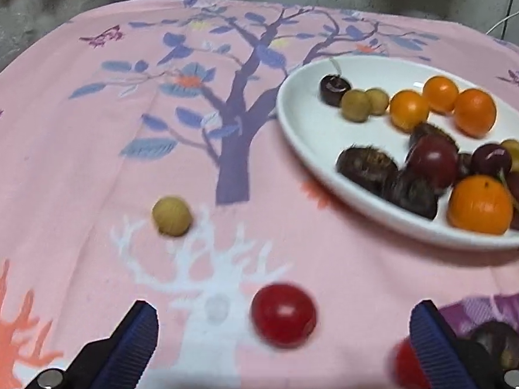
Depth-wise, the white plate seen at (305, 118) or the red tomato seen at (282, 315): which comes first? The red tomato
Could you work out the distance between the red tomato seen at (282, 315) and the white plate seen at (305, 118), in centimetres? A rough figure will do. 18 centimetres
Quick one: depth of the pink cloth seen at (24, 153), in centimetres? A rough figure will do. 24 centimetres
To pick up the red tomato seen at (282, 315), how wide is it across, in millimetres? 31 millimetres
